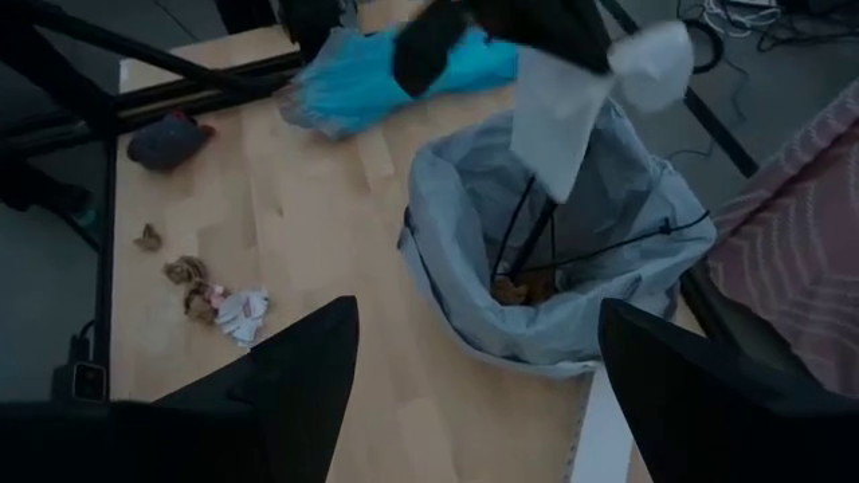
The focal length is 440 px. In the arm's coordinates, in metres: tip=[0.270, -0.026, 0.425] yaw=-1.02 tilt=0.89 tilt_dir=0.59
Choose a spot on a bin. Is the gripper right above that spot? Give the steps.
Bin: pixel (564, 255)
Spot straight below the gripper: (460, 455)
Error right in the image: about 0.126 m
Error up in the image: about 0.208 m
Image right, in the arm's axes = (cos(yaw), sin(yaw)) = (cos(-1.02), sin(-1.02)) = (0.523, -0.852)
Image up, in the arm's axes = (-sin(yaw), cos(yaw)) = (0.852, 0.523)
Move = error right * image right + error up * image up = 0.126 * (0.523, -0.852) + 0.208 * (0.852, 0.523) = (0.243, 0.001) m
New position = tip + move = (0.270, -0.026) + (0.243, 0.001) = (0.513, -0.025) m
Distance to move = sqrt(0.243^2 + 0.001^2) = 0.243 m
Lined up (within 0.02 m)? 0.243 >= 0.02, so no
